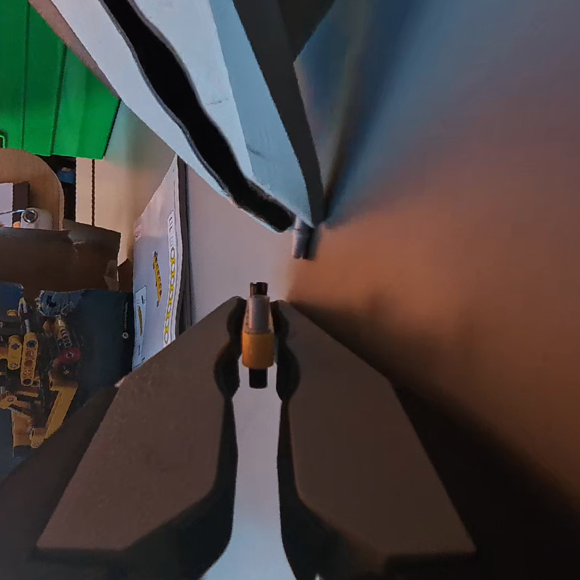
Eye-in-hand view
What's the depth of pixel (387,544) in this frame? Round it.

0.06 metres

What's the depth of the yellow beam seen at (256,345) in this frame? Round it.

0.11 metres

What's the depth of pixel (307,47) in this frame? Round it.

0.16 metres

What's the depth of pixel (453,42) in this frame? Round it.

0.11 metres

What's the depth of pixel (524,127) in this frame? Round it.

0.09 metres

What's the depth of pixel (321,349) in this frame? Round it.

0.11 metres

